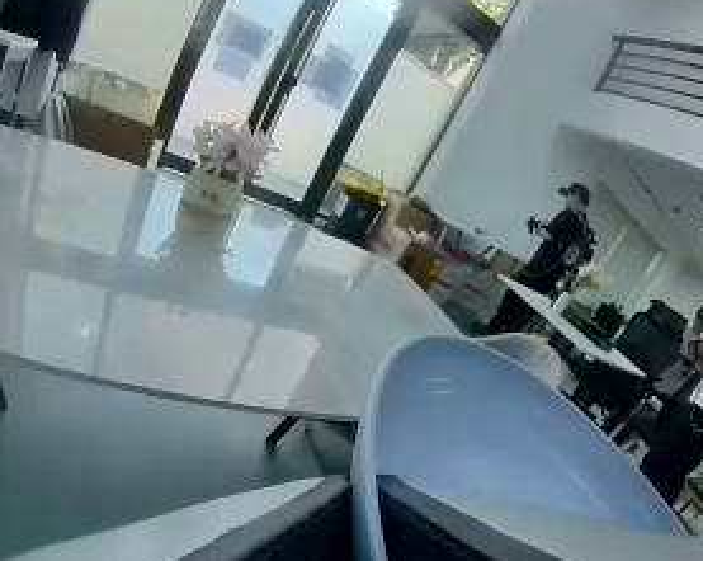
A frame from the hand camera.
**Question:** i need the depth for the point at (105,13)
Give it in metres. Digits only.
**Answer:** 2.38

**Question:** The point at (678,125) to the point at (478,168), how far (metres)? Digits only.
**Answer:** 2.03

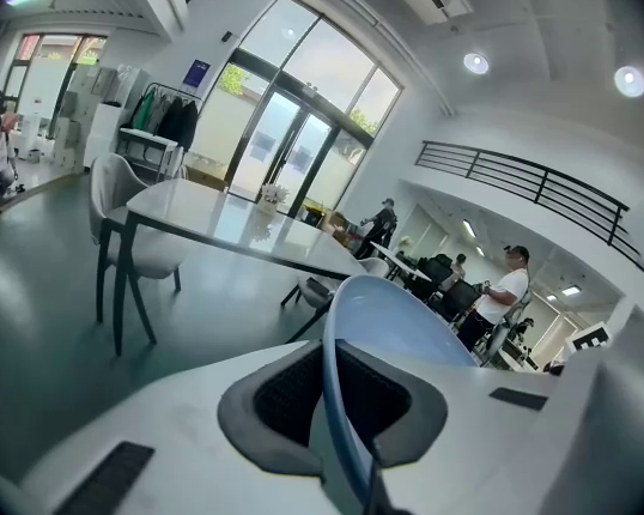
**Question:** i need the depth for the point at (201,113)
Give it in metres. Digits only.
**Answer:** 2.30

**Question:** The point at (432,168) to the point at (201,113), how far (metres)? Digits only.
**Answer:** 5.01

